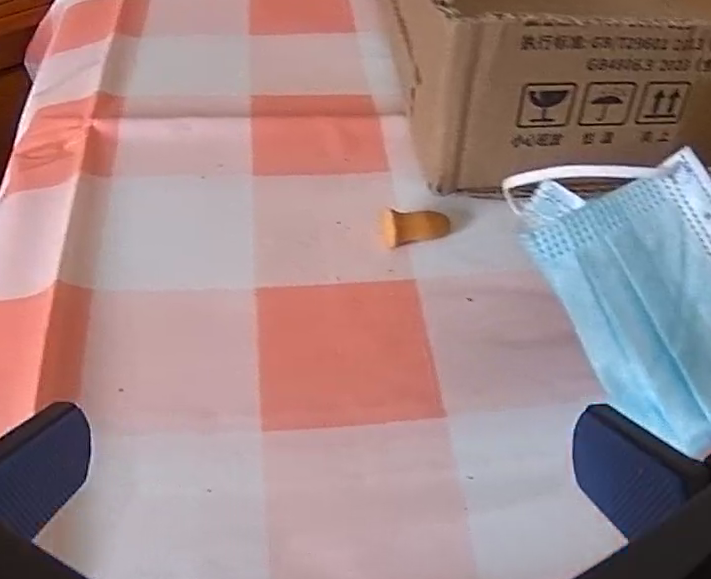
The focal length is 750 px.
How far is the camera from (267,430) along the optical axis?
21.6 centimetres

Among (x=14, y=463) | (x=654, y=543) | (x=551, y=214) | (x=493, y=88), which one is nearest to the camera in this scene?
(x=654, y=543)

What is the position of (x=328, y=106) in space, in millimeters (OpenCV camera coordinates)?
(-12, -80, 320)

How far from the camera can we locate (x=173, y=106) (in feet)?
1.027

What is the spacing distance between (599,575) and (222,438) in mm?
157

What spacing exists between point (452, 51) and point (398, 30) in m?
0.085

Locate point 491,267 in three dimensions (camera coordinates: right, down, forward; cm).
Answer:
(4.9, -0.8, 26.3)

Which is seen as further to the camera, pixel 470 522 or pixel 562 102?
pixel 562 102

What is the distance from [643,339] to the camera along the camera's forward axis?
205mm

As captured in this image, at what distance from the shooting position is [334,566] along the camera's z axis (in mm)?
189

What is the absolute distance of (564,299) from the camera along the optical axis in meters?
0.216

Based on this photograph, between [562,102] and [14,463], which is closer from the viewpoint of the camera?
[14,463]

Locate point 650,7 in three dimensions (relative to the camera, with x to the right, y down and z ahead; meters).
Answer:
(0.169, -0.156, 0.376)

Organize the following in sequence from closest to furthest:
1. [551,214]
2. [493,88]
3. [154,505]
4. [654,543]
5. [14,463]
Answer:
[654,543] < [14,463] < [154,505] < [551,214] < [493,88]

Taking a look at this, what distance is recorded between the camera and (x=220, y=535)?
7.59 inches

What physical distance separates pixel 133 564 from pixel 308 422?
6.6cm

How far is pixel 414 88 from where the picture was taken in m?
0.288

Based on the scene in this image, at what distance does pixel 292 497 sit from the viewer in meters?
0.202

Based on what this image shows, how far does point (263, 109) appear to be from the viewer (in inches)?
12.43

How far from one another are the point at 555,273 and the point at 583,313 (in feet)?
0.048

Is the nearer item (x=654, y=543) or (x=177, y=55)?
(x=654, y=543)

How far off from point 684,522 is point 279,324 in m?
0.176

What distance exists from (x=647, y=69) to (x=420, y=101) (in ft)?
0.286
